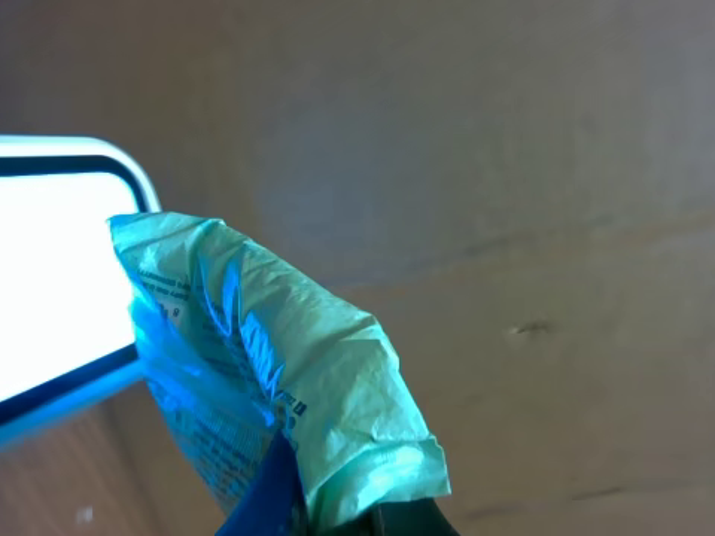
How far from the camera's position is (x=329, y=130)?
22.2 centimetres

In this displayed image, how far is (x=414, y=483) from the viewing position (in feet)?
0.242

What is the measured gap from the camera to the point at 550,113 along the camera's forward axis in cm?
20.8

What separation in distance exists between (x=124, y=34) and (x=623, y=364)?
282 millimetres

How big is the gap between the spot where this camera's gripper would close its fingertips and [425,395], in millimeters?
155

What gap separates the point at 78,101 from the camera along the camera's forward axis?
23.4 centimetres

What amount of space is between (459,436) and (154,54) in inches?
9.41

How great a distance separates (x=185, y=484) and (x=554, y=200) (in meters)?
0.247

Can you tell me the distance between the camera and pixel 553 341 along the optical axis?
229mm

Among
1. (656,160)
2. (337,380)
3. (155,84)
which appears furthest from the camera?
(155,84)

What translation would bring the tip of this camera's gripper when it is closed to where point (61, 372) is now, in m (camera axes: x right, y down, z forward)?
(-0.086, -0.004, 0.046)

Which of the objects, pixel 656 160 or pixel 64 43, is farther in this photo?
pixel 64 43

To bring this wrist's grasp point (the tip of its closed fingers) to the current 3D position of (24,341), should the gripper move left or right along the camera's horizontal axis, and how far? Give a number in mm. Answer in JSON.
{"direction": "left", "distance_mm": 92}

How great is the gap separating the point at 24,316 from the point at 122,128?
13.0 cm

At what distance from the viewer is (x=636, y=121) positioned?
205 mm

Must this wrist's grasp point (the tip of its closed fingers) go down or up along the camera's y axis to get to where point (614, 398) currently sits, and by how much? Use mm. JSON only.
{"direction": "down", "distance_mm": 28}

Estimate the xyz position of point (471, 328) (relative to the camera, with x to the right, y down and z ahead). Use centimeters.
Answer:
(5.5, 2.9, 23.3)

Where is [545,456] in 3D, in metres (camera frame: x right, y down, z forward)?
(0.094, 0.094, 0.242)

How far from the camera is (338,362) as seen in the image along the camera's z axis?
85mm

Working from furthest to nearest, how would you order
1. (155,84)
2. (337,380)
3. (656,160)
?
1. (155,84)
2. (656,160)
3. (337,380)

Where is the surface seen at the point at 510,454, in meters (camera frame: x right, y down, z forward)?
(0.077, 0.095, 0.244)

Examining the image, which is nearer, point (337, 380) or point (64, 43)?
point (337, 380)

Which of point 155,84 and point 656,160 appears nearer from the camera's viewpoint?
point 656,160

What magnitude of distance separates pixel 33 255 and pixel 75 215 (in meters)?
0.020

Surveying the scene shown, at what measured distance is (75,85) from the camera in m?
0.232

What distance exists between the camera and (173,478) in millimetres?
272

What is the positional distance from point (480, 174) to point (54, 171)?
6.51 inches
